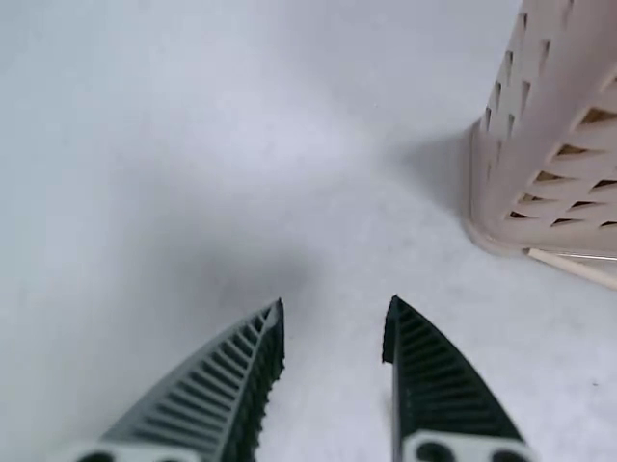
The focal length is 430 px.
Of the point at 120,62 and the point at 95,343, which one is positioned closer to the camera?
the point at 95,343

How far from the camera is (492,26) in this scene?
22.6cm

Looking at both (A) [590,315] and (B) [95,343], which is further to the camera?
(B) [95,343]

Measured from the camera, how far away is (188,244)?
20.7 centimetres

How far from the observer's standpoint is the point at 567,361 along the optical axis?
168 millimetres

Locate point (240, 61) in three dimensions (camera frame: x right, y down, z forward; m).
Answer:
(-0.038, -0.094, 0.241)

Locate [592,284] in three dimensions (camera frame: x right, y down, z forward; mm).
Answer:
(114, 21, 176)

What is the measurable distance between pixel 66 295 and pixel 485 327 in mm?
189

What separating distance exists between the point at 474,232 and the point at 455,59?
3.75 inches

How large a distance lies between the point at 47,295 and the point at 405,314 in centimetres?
17.4

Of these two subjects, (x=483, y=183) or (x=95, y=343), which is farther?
(x=95, y=343)

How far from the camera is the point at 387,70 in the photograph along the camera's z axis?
0.226 metres

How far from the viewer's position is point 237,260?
0.660ft

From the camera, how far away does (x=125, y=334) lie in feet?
0.644

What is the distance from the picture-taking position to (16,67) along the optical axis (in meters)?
0.263

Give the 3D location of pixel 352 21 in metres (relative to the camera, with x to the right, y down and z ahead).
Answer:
(0.024, -0.115, 0.240)

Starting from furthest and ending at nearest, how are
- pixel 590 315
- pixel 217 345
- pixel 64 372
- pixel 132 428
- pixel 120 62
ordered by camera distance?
1. pixel 120 62
2. pixel 64 372
3. pixel 590 315
4. pixel 217 345
5. pixel 132 428

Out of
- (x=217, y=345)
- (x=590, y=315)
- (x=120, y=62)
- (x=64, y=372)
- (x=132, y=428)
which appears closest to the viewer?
(x=132, y=428)

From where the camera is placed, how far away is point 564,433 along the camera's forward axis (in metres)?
0.160

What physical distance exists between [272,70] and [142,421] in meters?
0.196

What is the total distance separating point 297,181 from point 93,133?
119mm

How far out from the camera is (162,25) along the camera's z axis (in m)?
0.258

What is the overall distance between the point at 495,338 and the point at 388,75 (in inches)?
5.39
